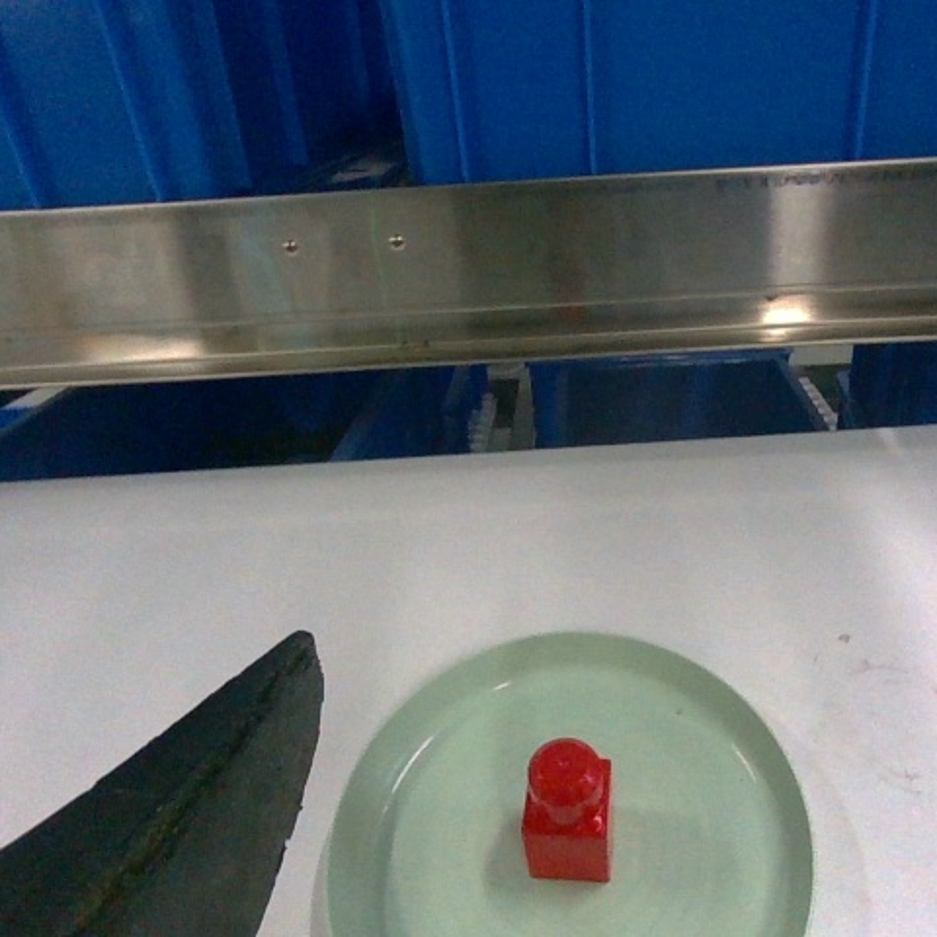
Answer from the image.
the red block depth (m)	0.27
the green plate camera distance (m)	0.32
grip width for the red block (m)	0.03
